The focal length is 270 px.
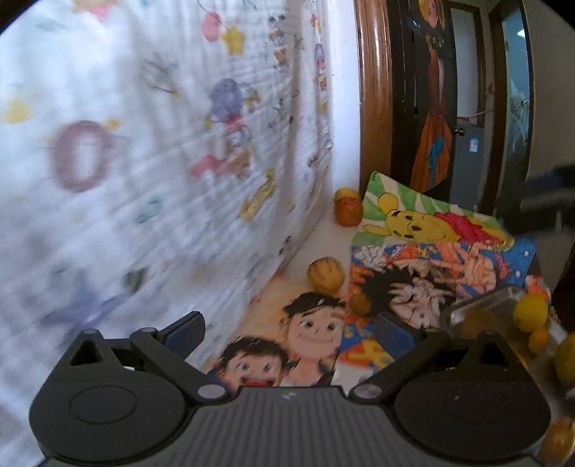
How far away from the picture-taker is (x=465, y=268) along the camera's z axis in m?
0.380

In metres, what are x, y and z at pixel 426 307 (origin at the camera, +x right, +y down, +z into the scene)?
(0.190, 0.082, 0.333)

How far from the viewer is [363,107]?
53.0 cm

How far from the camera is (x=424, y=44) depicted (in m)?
0.677

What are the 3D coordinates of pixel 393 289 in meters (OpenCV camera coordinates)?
(0.153, 0.060, 0.373)

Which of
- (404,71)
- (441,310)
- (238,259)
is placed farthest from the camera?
(404,71)

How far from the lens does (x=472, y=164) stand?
5.032 ft

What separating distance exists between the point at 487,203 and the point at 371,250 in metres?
2.242

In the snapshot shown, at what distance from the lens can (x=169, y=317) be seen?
0.535 ft

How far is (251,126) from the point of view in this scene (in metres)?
0.211

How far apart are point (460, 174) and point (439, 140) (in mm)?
796

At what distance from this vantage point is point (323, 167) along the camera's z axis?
460 millimetres

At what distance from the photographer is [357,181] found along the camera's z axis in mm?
626

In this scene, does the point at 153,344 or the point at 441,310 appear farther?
the point at 441,310

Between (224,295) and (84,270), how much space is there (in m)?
0.132

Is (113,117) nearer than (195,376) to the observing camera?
No

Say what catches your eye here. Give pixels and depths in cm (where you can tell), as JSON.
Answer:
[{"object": "yellow fruit", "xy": [530, 311]}, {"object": "metal tray", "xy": [476, 304], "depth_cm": 30.9}, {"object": "printed white cloth", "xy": [162, 151], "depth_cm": 13.5}, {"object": "ribbed tan fruit", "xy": [326, 276], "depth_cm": 35.1}, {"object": "small brown fruit", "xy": [360, 304], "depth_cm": 33.1}, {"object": "reddish-orange fruit", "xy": [347, 212], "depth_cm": 53.4}]

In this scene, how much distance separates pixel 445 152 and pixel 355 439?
141.8cm
